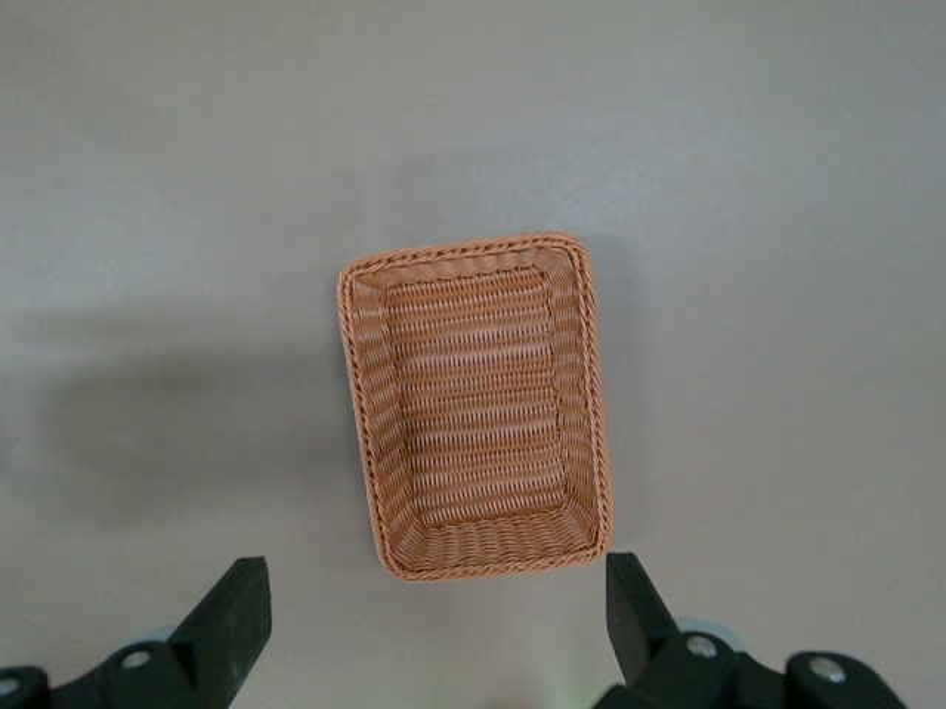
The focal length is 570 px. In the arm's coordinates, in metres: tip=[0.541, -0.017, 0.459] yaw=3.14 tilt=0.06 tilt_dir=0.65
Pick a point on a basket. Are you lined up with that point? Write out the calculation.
Basket: pixel (470, 338)
Spot straight below the gripper: (482, 348)
Gap right in the image ≈ -0.012 m
Gap up in the image ≈ 0.011 m
Image right, in the arm's axes = (cos(yaw), sin(yaw)) = (cos(3.14), sin(3.14)) = (-1.000, 0.002)
Image up, in the arm's axes = (-sin(yaw), cos(yaw)) = (-0.002, -1.000)
Move = gap right × image right + gap up × image up = -0.012 × (-1.000, 0.002) + 0.011 × (-0.002, -1.000) = (0.012, -0.011) m
Target = tip + move = (0.541, -0.017) + (0.012, -0.011) = (0.553, -0.028) m
Distance to move = √(0.012² + (-0.011)²) = 0.016 m
Lined up (within 0.02 m)? 0.016 < 0.02, so yes
